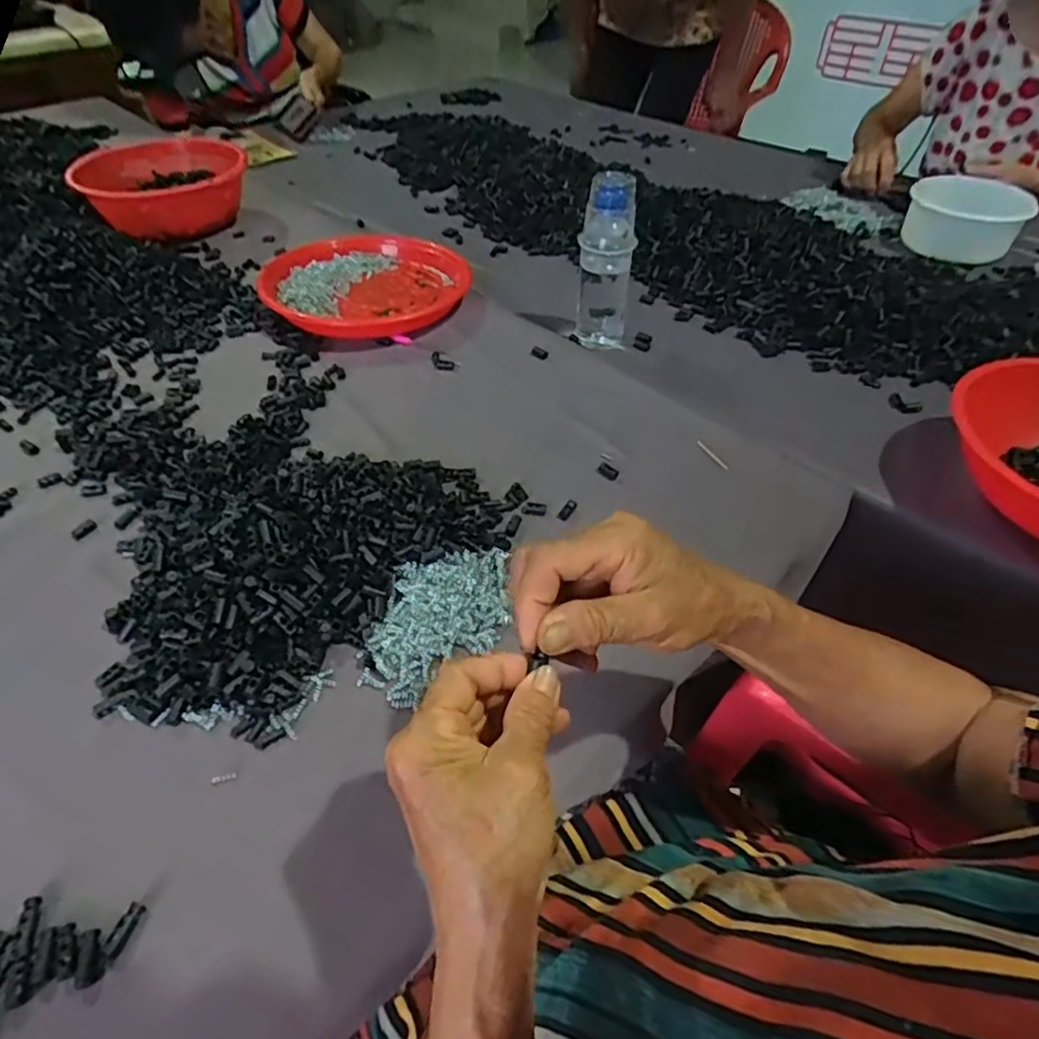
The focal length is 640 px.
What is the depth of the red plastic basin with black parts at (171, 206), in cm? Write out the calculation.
Opposite edges: (64, 176), (245, 176)
True size ≈ 26.0 cm
Size in the image = 245 - 64 = 181 px
Depth = focal length * true size / size in the image = 640 * 26.0 / 181 = 91.9 cm
